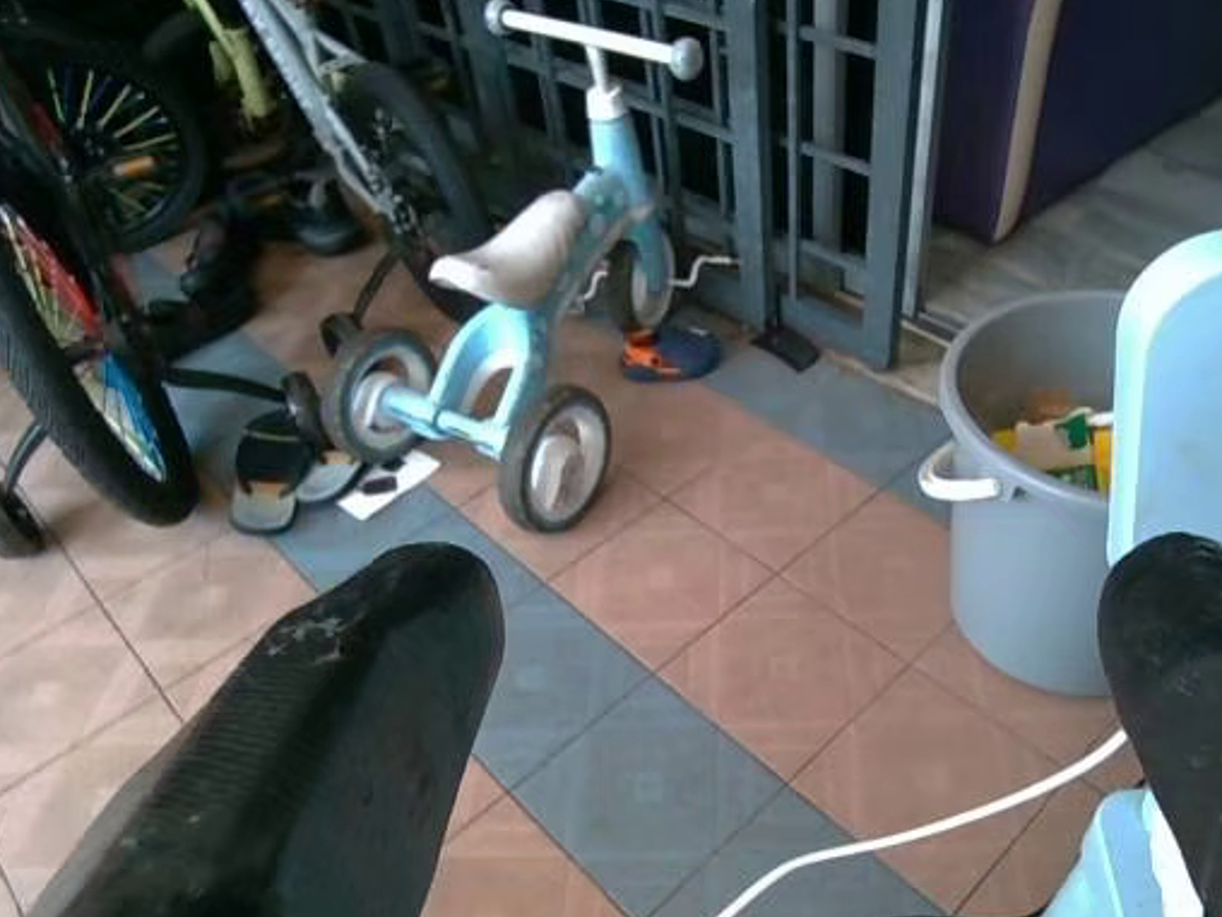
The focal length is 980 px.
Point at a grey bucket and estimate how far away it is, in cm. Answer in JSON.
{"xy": [1030, 530], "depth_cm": 83.2}
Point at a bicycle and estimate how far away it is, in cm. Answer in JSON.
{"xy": [388, 398], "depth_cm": 120.9}
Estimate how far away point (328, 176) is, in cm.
159.0
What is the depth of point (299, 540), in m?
1.189
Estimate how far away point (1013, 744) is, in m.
0.956
